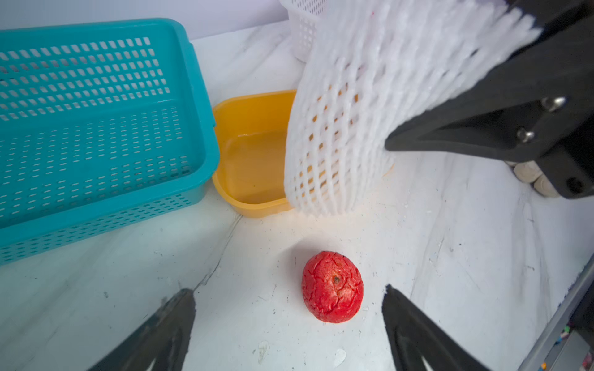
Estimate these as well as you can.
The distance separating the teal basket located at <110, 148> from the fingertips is 14.0 inches.
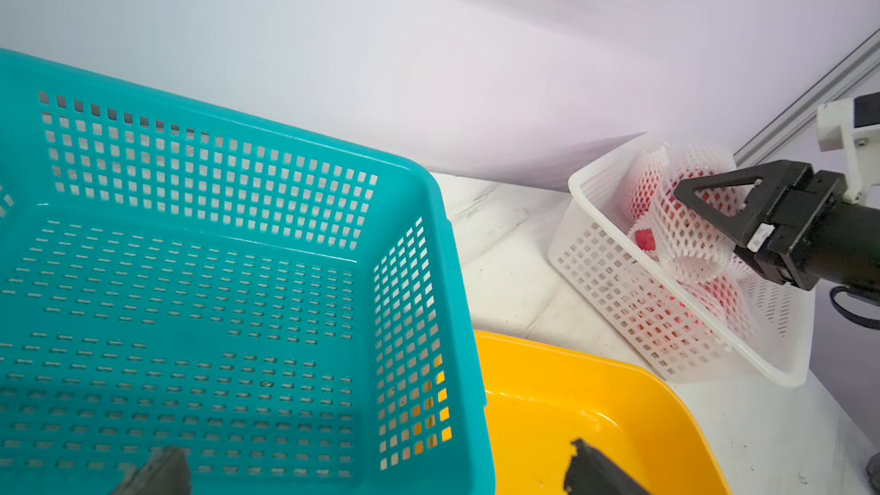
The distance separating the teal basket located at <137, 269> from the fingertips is 11.5 inches.
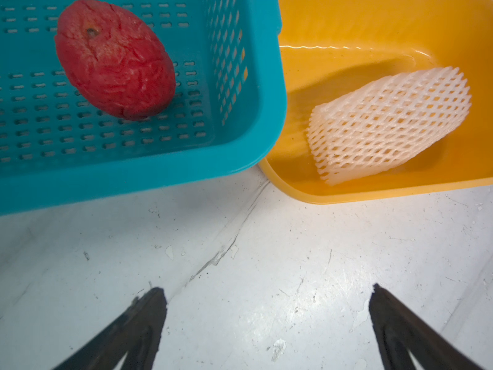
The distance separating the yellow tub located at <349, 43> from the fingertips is 9.3 inches.
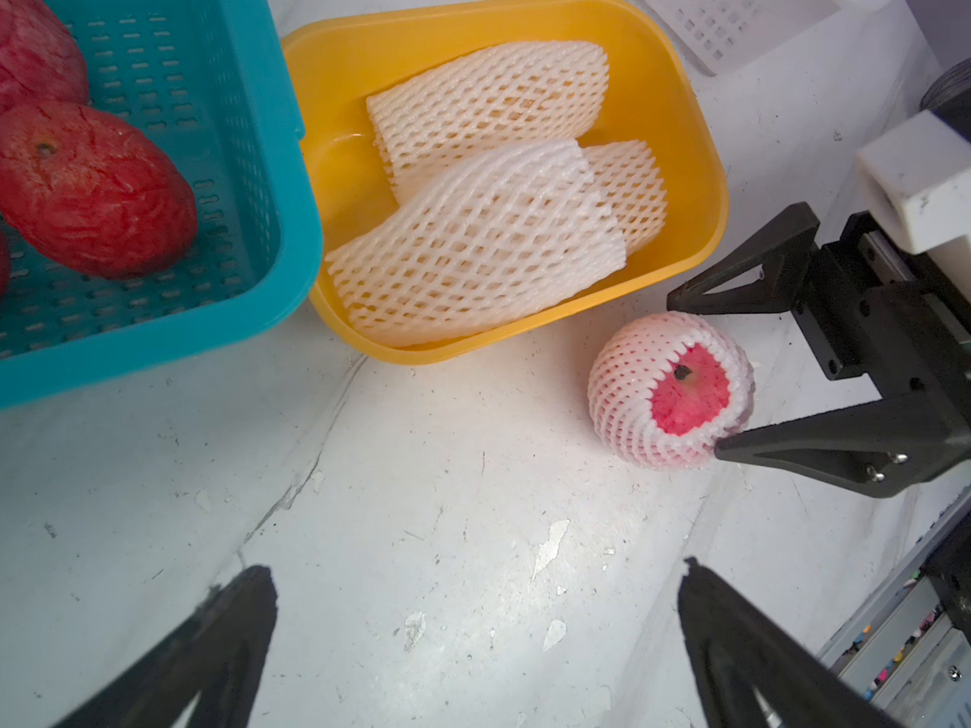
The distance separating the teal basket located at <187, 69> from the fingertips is 12.1 inches.
